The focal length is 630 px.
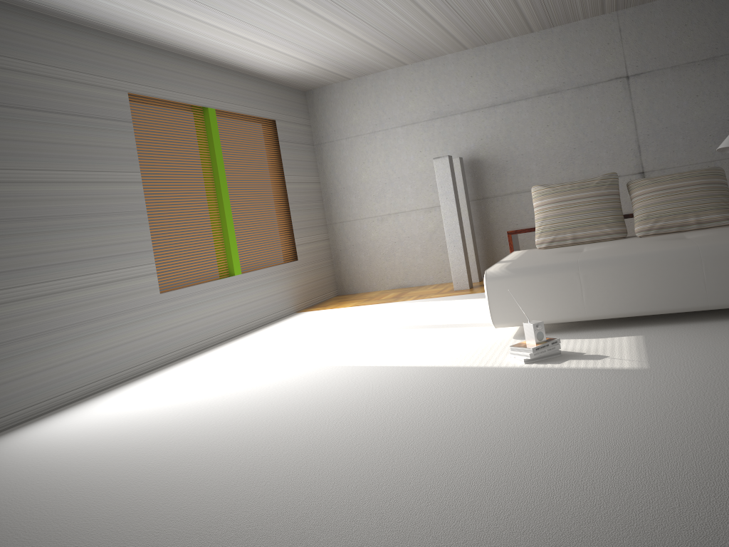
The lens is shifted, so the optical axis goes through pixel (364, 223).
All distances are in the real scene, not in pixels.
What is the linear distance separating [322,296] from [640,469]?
276 inches

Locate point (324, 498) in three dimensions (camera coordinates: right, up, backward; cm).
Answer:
(-15, -105, -241)

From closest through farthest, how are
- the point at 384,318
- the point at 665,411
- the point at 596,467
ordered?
the point at 596,467 → the point at 665,411 → the point at 384,318

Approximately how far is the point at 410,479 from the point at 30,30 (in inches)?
181

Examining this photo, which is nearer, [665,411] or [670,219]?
[665,411]

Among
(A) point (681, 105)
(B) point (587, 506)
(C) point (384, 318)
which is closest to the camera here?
(B) point (587, 506)

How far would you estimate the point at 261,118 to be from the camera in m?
8.67

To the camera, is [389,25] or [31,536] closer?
[31,536]

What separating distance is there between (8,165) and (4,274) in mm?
814

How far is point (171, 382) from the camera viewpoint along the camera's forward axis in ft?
16.7

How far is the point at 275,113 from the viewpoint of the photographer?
8.58 meters

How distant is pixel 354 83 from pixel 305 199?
1865 mm

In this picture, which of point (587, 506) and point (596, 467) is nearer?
point (587, 506)

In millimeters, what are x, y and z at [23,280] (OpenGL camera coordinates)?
(-2516, -426, -4638)

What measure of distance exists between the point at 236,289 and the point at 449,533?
17.8ft

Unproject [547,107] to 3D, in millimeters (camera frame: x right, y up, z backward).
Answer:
(2410, 1523, -8273)

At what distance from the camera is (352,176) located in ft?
30.7

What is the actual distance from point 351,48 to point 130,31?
8.90ft

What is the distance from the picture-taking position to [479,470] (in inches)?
96.0

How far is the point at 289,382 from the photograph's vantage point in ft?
14.5

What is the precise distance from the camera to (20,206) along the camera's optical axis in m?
4.71

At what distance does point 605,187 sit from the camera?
574cm

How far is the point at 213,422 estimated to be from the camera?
3.70 m
